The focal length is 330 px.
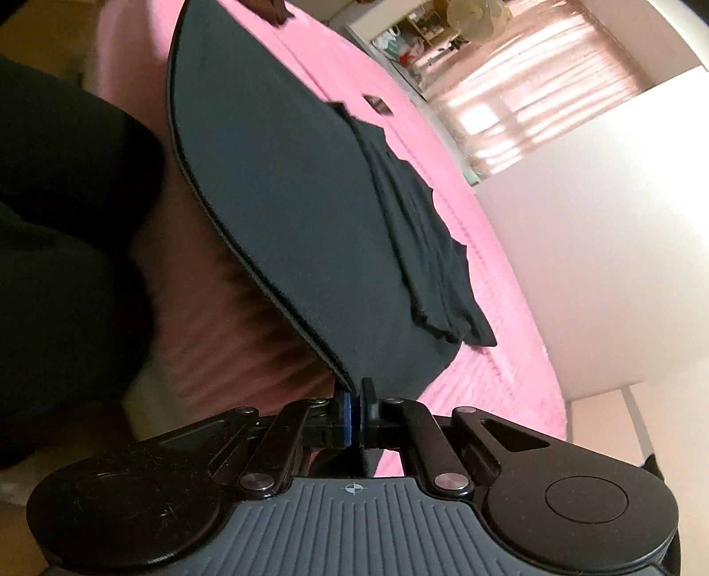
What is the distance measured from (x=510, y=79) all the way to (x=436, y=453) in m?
2.463

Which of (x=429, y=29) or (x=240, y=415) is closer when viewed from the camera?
(x=240, y=415)

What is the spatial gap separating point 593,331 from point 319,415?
145.0cm

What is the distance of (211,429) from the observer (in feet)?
0.255

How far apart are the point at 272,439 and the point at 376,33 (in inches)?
96.50

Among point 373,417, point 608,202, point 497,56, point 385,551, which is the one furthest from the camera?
point 497,56

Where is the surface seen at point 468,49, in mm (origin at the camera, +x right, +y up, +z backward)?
(840, 1829, -1695)

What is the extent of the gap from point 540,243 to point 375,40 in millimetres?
1769

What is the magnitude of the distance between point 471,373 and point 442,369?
86 mm

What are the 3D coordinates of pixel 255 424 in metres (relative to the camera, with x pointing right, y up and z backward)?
(-0.026, -0.033, -0.084)

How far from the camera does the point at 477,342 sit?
1.612 feet

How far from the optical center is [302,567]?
0.036m

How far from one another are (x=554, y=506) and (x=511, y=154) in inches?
88.43

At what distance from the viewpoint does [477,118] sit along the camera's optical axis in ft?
6.140

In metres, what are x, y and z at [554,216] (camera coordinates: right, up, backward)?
(0.855, 0.373, -1.147)

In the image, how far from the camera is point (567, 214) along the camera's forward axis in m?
1.108

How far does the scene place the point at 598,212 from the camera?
40.20 inches

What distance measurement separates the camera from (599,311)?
1082 mm

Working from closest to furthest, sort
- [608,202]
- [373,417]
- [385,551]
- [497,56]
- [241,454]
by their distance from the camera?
[385,551] → [241,454] → [373,417] → [608,202] → [497,56]

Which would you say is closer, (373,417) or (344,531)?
(344,531)

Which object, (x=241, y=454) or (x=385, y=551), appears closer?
(x=385, y=551)

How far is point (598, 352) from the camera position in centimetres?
109.5

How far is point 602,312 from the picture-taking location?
1074 millimetres
